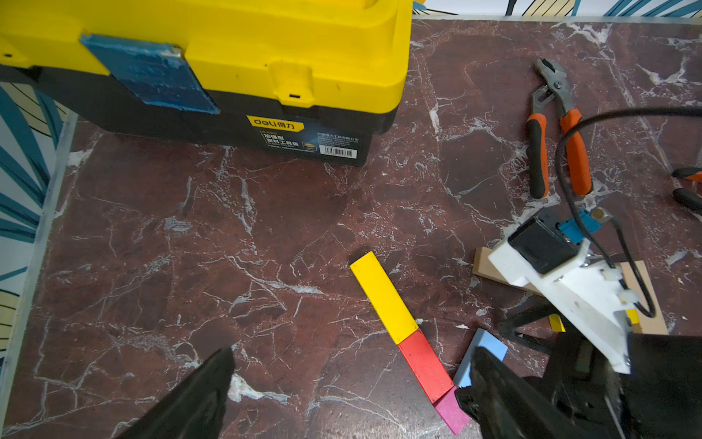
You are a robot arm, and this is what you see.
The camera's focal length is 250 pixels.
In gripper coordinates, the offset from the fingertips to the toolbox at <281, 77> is 47 mm to the left, 93 mm up and 129 mm forward.
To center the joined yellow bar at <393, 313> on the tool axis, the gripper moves 46 mm to the right and 113 mm down.
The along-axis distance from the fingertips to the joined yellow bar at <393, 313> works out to 129 mm.
